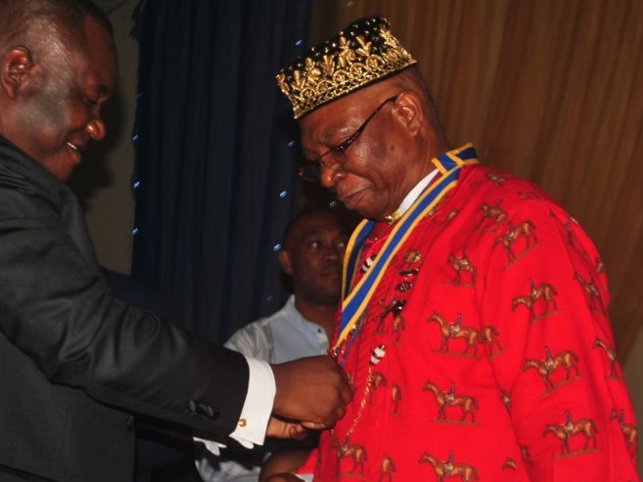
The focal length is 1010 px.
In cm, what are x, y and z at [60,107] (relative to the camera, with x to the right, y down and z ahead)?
(-56, -29, 217)

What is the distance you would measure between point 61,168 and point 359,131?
0.68m

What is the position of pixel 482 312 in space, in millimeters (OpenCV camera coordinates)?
(315, 139, 1969)

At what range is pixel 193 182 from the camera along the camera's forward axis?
18.6ft

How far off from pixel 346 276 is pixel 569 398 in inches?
31.5

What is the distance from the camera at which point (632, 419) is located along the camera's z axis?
1.86 meters

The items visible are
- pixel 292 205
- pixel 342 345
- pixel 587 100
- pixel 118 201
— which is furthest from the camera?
pixel 118 201

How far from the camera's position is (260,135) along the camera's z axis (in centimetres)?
530

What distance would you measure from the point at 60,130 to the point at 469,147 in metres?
0.93

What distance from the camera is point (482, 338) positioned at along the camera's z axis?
1.96 m

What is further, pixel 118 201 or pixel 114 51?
pixel 118 201

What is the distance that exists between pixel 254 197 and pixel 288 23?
3.05ft

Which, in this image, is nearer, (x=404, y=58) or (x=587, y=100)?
(x=404, y=58)

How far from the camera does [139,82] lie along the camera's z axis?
20.1 ft

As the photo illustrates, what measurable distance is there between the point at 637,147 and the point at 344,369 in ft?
6.74

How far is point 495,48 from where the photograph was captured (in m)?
4.31

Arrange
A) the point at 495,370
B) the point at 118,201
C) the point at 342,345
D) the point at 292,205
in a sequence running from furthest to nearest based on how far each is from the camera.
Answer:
the point at 118,201, the point at 292,205, the point at 342,345, the point at 495,370

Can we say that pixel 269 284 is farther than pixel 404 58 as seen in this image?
Yes

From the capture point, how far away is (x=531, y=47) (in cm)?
416

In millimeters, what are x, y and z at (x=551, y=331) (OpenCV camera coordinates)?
(421, 166, 1847)

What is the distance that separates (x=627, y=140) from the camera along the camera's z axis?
12.5 feet

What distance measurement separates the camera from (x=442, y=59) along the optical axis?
445cm

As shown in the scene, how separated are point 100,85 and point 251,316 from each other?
9.79 feet
